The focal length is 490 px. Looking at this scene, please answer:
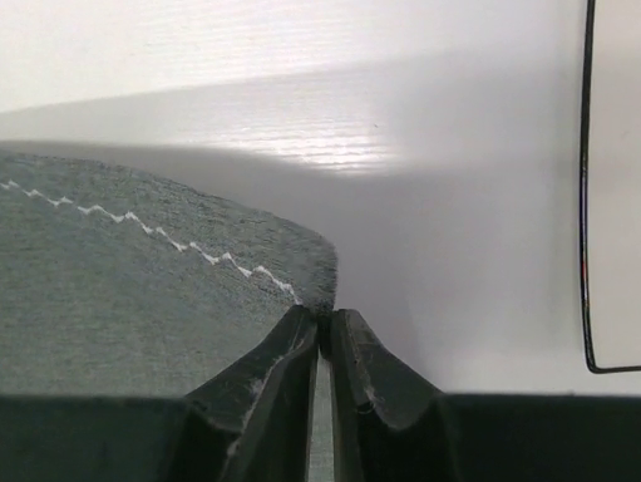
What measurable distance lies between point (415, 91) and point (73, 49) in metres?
0.189

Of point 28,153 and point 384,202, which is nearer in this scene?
point 384,202

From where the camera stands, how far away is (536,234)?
0.255 meters

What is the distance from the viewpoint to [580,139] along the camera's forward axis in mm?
244

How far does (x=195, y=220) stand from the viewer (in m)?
0.277

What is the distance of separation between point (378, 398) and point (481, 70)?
0.213 m

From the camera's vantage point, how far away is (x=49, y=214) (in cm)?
29.4

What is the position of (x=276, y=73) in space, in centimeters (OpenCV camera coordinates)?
(-2.3, -8.8, 26.1)

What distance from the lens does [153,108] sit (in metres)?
0.275

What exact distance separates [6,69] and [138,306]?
154mm

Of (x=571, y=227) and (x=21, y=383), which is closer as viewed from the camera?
(x=571, y=227)

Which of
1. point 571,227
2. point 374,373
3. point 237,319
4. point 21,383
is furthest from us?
point 21,383

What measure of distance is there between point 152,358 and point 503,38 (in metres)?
0.264

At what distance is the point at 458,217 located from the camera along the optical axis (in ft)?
0.852

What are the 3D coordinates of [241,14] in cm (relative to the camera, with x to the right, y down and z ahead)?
(-4.1, -11.8, 25.9)

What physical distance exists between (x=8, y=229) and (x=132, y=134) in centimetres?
10.1

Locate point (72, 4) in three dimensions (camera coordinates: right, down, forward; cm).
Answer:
(-13.5, -12.9, 27.2)

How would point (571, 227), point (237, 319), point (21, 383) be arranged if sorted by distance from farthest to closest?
point (21, 383) > point (237, 319) > point (571, 227)

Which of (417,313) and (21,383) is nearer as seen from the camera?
(417,313)

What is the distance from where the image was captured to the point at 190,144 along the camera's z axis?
27.5 cm

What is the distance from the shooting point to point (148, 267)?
28.9cm

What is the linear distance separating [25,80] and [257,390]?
281mm

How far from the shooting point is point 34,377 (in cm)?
31.6
